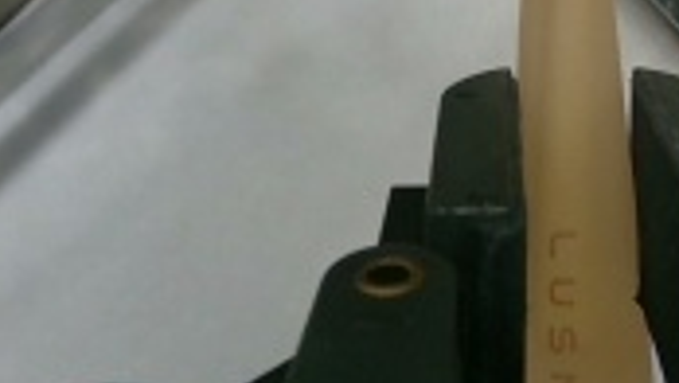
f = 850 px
distant one of the spot at x=200, y=177, the spot at x=509, y=365	The spot at x=200, y=177
distant one of the spot at x=239, y=68, the spot at x=571, y=361	The spot at x=239, y=68
the spot at x=48, y=377 ↔ the spot at x=509, y=365 distance	0.122 m
3D dist the spot at x=571, y=361 to the spot at x=239, y=68	0.115 m
